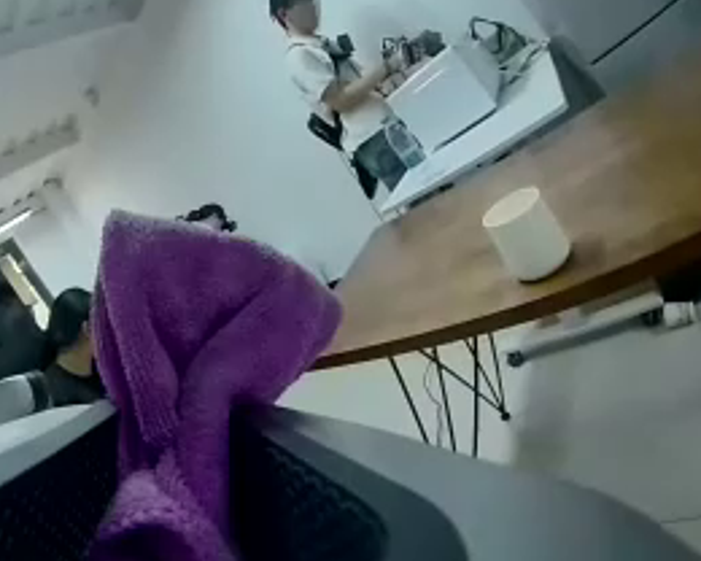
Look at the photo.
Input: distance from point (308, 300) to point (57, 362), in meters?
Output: Approximately 1.372 meters.
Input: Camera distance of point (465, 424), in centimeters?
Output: Approximately 150.9 centimeters.
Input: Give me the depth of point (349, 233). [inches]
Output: Approximately 119.8 inches.
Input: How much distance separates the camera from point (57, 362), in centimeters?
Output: Approximately 109.9 centimeters.
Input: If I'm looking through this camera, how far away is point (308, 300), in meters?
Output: Approximately 0.116 meters.
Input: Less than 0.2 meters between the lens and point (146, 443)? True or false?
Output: True.
